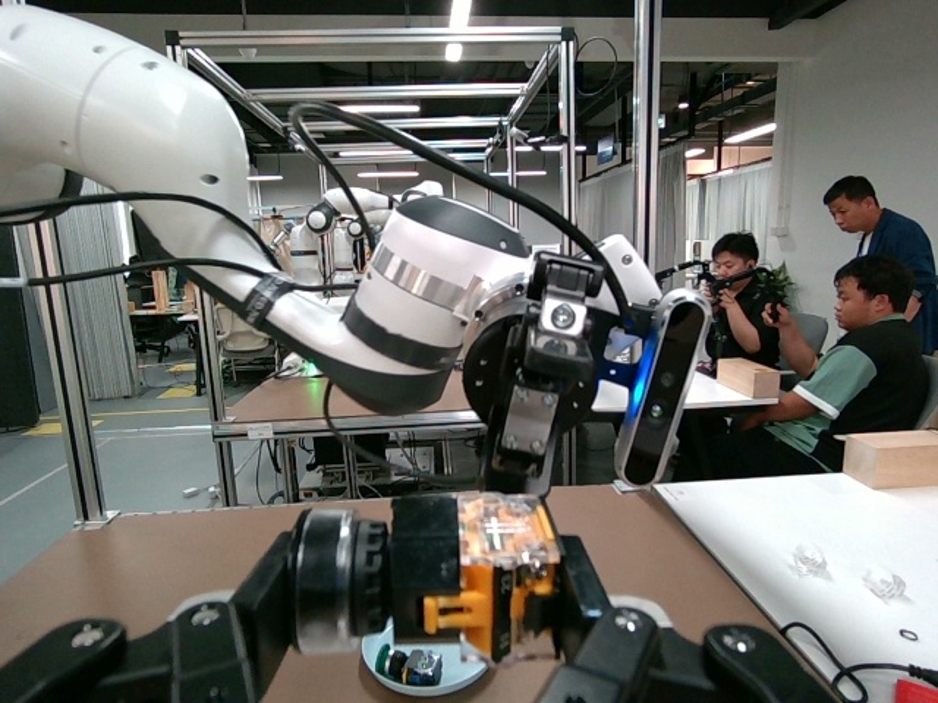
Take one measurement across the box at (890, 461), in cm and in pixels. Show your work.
Physical size ≈ 12.4 cm
Endpoints: (889, 432), (891, 487)
Size in the image = √((891 − 889)² + (487 − 432)²) = 55 px
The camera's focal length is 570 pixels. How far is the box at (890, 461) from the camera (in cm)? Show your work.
Distance = focal length × physical size / size in the image = 570 × 12.4 / 55 = 128.5 cm
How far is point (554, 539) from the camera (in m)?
0.138
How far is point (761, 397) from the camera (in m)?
1.937
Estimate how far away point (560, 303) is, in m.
0.274
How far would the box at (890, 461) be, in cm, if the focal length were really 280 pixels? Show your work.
Distance = focal length × physical size / size in the image = 280 × 12.4 / 55 = 63.1 cm
